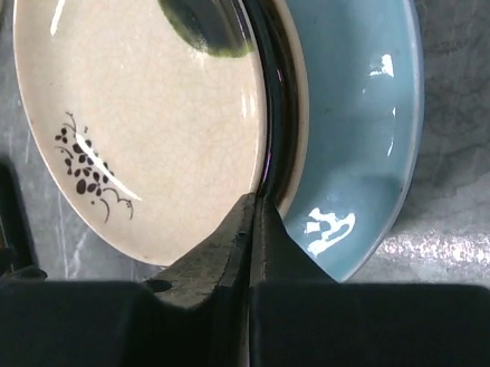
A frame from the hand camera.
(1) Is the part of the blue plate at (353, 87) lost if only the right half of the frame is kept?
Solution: no
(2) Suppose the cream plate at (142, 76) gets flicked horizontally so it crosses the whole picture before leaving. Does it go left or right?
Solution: right
